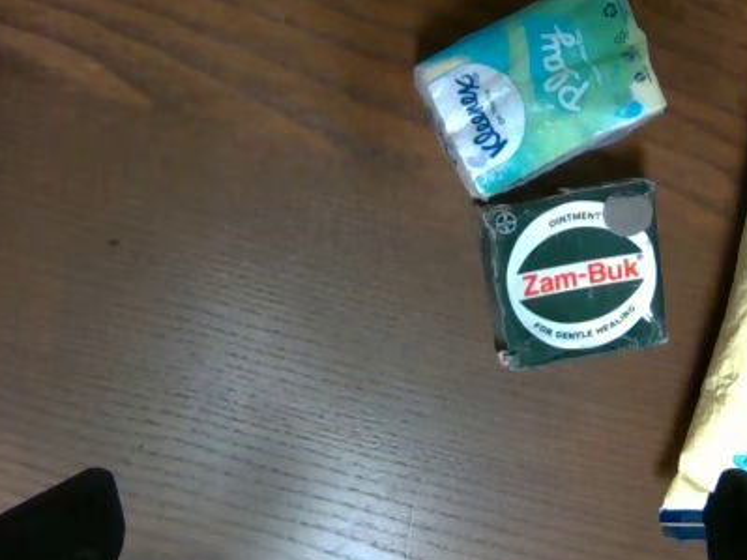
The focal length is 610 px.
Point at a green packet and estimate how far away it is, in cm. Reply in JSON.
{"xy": [540, 87], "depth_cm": 20.3}
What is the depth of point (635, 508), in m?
0.271
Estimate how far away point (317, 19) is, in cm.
22.7
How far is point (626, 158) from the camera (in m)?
0.241
